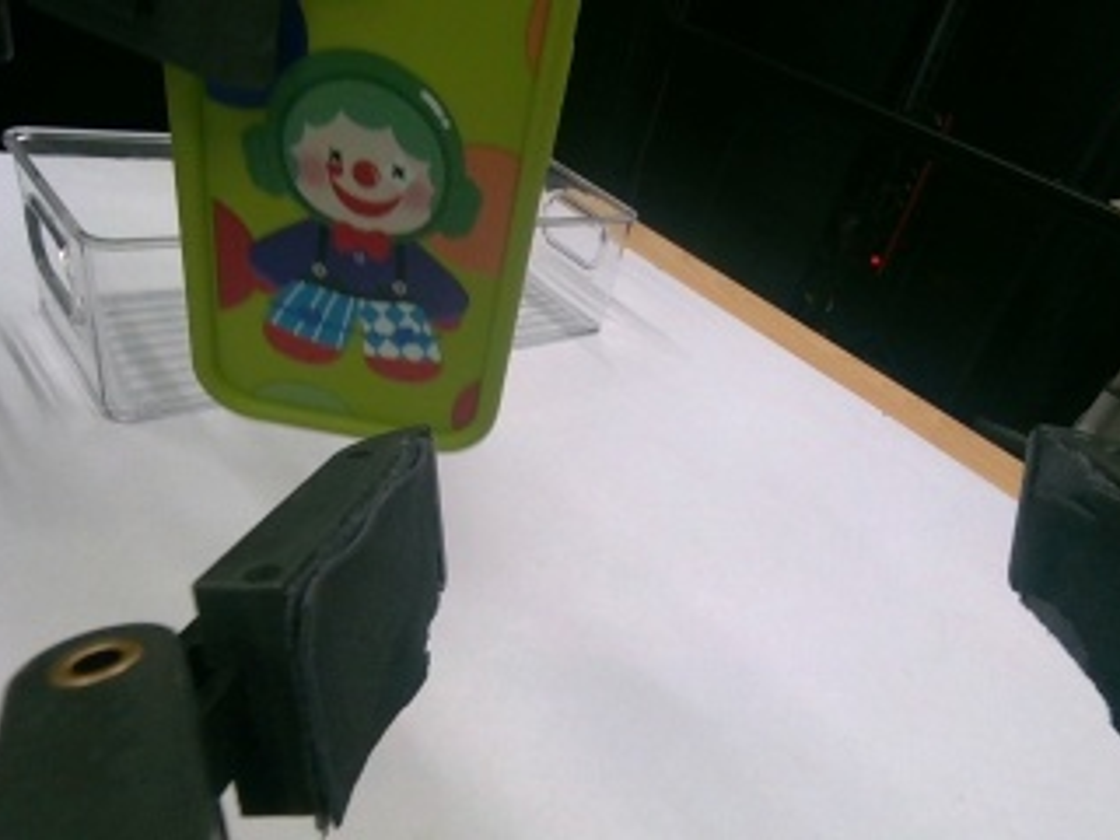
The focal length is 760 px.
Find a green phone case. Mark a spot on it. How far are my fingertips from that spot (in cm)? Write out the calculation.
Where the fingertips would meet: at (720, 464), depth ≈ 11.2 cm
Green phone case: at (358, 169), depth ≈ 15.7 cm
Forward = object depth − fingertip depth = 15.7 − 11.2 = 4.5 cm
Right of the fingertips ≈ -7.1 cm
Down from the fingertips ≈ -5.8 cm
Straight-line distance = √(forward² + right² + down²) = √(4.5² + (-7.1)² + (-5.8)²) = 10.2 cm
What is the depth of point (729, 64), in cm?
128.5
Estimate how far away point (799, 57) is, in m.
1.453
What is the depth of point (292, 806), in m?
0.062
